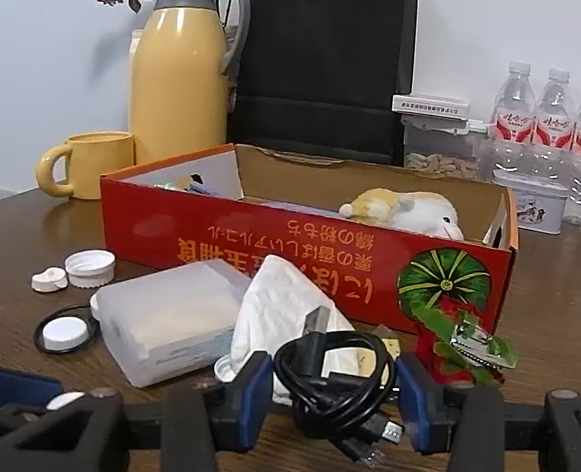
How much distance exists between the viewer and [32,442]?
0.233 ft

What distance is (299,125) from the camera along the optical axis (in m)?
0.690

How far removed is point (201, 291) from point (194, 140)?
402mm

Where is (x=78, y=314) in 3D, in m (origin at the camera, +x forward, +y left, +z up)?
(0.300, 0.147, -0.053)

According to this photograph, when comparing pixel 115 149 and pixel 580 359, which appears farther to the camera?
pixel 115 149

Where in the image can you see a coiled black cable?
(334,381)

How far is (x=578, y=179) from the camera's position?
0.603 metres

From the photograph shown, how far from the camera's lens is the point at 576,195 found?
0.613 meters

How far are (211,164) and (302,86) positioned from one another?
225mm

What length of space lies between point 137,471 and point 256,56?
2.109ft

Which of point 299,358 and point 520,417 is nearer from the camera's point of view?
point 520,417

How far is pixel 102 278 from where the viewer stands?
0.346 metres

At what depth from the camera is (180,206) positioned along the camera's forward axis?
0.351m

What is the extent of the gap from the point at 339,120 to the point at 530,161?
11.37 inches

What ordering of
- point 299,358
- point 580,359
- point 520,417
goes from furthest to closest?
point 580,359, point 299,358, point 520,417

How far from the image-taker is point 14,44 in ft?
3.498

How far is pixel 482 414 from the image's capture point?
80 mm

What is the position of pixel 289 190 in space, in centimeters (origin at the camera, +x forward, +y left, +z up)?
(56.5, 0.1, 5.5)
